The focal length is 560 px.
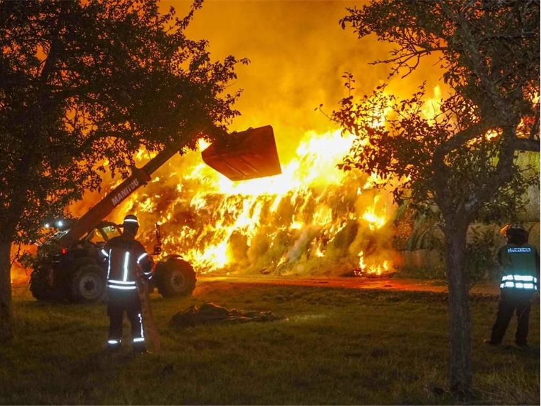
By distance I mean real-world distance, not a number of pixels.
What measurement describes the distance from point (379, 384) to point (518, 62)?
4250mm

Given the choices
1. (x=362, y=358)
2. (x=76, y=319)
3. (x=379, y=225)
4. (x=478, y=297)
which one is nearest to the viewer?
(x=362, y=358)

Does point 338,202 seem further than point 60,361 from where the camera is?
Yes

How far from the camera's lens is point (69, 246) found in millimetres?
16648

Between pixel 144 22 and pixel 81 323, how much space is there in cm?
666

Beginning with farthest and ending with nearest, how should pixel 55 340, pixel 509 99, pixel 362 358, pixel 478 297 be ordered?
1. pixel 478 297
2. pixel 55 340
3. pixel 362 358
4. pixel 509 99

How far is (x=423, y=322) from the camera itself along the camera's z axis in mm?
12231

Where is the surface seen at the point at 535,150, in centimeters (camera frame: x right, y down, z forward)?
(300, -59, 638)

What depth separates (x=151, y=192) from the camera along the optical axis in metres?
47.5

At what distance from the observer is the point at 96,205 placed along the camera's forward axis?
16758 millimetres

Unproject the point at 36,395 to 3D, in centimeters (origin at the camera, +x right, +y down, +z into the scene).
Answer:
(-287, 236, 691)

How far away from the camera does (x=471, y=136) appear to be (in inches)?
252

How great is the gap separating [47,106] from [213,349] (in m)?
5.00

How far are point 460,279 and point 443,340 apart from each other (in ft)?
12.8

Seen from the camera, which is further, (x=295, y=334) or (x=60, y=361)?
(x=295, y=334)

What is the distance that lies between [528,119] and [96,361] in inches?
280

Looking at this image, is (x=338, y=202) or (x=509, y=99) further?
(x=338, y=202)

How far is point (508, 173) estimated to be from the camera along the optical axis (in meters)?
6.21

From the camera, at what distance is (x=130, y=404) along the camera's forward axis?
6.44 meters

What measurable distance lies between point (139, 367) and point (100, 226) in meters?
9.85

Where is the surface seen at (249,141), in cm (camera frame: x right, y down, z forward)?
(-45, -129, 1190)

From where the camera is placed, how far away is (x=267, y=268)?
33250mm

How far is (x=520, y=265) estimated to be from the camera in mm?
9701
